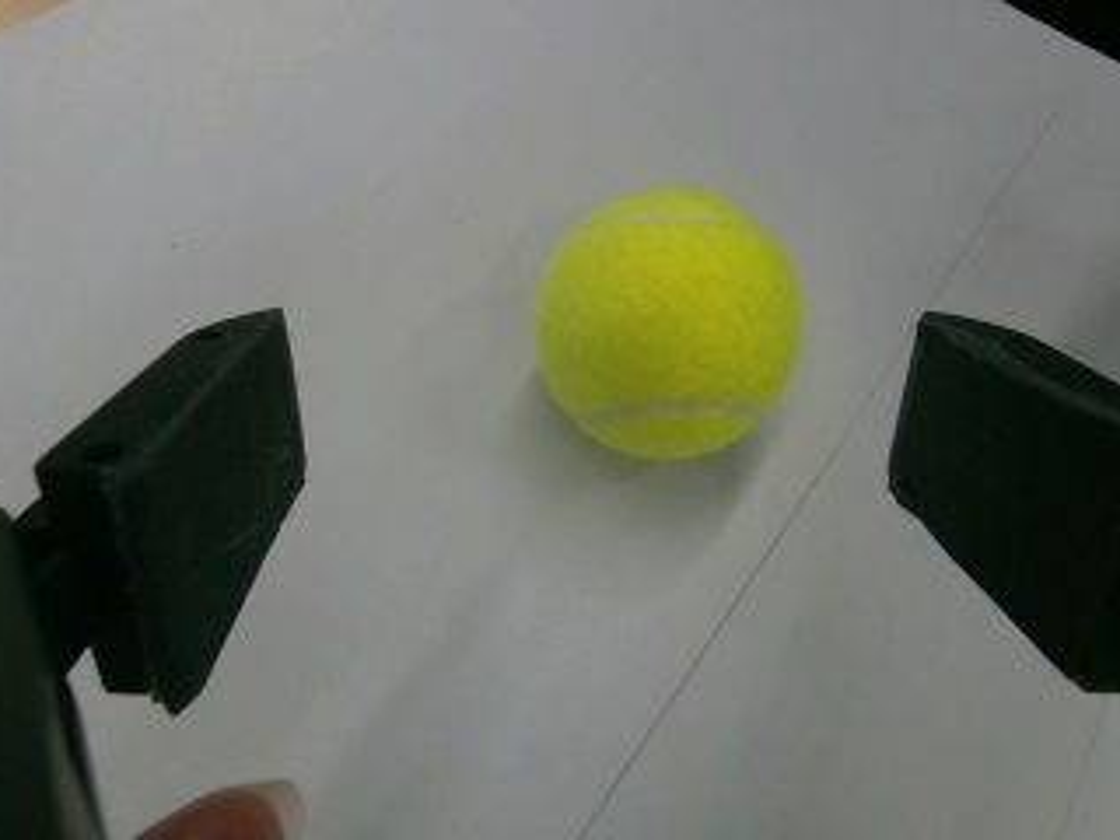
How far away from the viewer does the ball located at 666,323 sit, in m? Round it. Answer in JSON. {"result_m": 0.16}
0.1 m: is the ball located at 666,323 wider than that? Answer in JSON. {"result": false}
